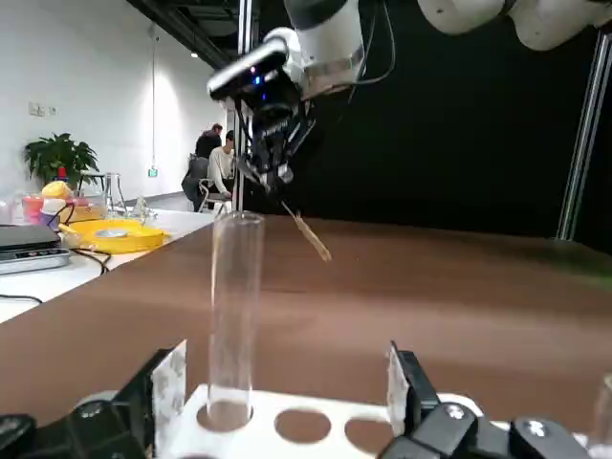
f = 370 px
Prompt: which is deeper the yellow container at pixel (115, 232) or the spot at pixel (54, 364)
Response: I'd go with the yellow container at pixel (115, 232).

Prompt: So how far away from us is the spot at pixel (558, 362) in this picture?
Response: It's roughly 16.2 inches from the lens.

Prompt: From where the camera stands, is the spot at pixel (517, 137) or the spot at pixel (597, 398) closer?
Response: The spot at pixel (597, 398) is in front.

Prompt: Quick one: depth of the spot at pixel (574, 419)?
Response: That's 12.5 inches.

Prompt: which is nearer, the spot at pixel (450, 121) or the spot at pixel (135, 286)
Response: The spot at pixel (135, 286) is closer.

